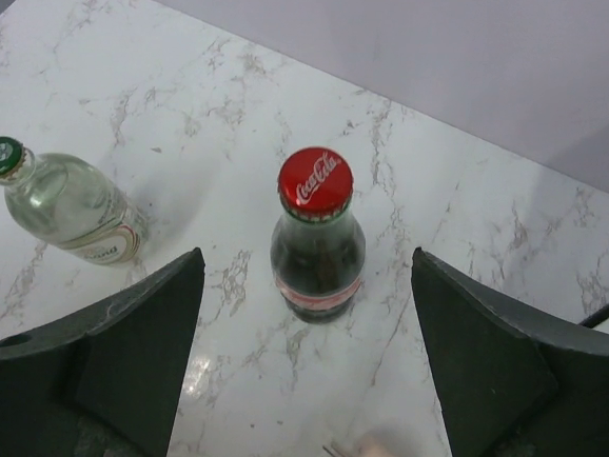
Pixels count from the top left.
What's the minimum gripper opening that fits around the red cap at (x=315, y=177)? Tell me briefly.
Around 2.7 cm, I'd say.

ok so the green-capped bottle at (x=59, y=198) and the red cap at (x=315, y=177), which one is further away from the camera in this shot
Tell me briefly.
The green-capped bottle is deeper.

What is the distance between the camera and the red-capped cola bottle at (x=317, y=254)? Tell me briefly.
19.1 cm or so.

